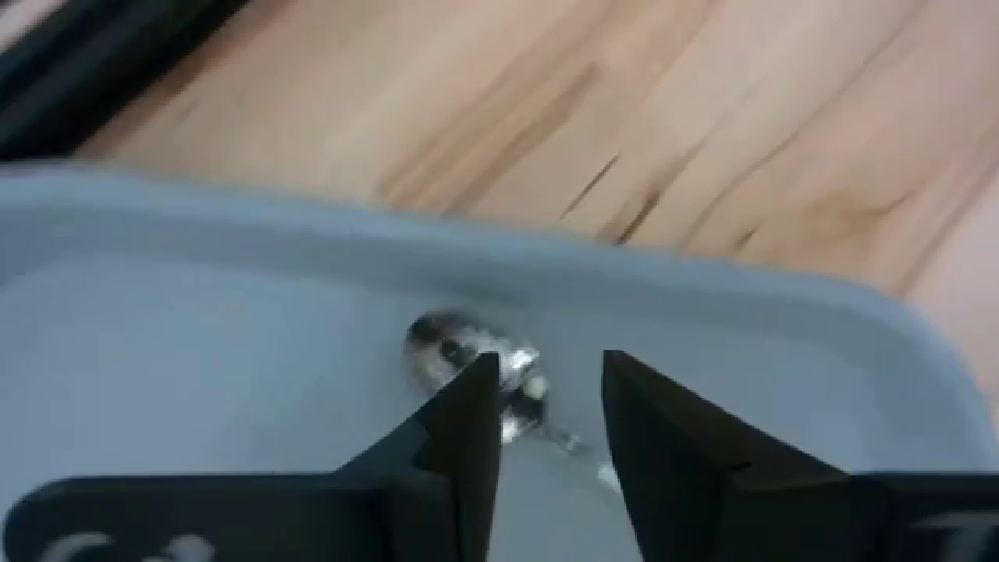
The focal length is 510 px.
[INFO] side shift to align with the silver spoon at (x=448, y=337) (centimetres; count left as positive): 2.7
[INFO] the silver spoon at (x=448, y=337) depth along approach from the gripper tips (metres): 0.041
